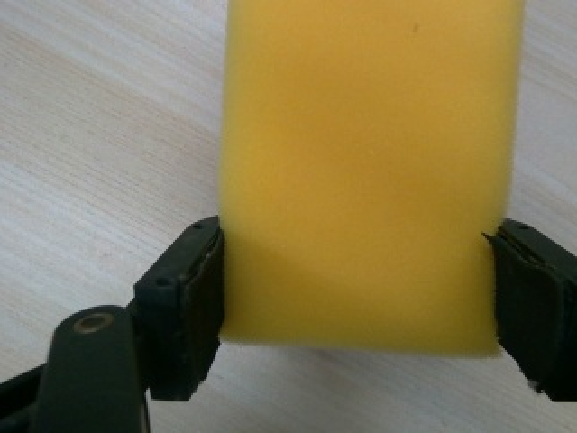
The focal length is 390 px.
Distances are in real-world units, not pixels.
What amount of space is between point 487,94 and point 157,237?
0.380 feet

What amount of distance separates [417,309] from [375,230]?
21 millimetres

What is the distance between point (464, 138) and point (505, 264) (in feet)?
0.10

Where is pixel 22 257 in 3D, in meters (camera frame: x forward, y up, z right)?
(0.150, -0.015, -0.096)

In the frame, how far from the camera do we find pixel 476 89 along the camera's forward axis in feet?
0.28

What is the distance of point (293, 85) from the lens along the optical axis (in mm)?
91

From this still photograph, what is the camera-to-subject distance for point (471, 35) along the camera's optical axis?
86 mm

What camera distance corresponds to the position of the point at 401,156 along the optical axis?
8.8cm

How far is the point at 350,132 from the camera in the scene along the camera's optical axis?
0.09 m

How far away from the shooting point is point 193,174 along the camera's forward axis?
14.6 centimetres

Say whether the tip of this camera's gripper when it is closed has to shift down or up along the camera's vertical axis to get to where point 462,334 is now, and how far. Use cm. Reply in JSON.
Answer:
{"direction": "down", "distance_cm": 2.1}

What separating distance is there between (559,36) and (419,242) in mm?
113

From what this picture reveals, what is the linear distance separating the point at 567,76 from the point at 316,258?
0.12 meters

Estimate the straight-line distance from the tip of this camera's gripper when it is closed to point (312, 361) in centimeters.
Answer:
5.4

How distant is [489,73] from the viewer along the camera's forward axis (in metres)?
0.09

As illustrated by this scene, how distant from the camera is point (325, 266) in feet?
0.30

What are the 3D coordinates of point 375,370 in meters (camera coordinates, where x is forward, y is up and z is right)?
(0.137, -0.055, 0.031)

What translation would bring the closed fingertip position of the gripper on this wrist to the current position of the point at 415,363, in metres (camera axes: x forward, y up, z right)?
(0.025, -0.046, 0.027)

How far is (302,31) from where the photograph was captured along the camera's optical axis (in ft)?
0.30

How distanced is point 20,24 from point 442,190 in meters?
0.16

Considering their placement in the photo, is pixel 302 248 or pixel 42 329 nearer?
pixel 302 248

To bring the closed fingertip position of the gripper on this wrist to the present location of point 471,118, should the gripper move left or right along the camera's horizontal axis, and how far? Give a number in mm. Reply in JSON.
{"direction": "right", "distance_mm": 23}

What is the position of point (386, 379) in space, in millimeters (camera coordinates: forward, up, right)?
(137, -58, 35)

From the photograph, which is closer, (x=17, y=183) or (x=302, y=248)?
(x=302, y=248)
